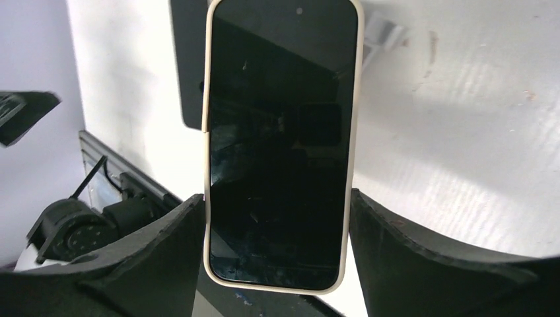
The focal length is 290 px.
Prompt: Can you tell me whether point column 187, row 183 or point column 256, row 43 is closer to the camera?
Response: Point column 256, row 43

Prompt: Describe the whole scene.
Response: Two dark gripper fingers reach in from the bottom of the view and hold a phone upright in front of the camera. Behind it is a pale, scuffed surface with a flat dark item partly hidden by the phone. Some black equipment sits along the left side.

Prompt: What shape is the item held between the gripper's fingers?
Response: It is a rectangle with rounded corners.

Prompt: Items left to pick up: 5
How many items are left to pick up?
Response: There are 5 items left to pick up.

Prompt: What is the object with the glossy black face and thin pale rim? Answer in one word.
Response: Phone

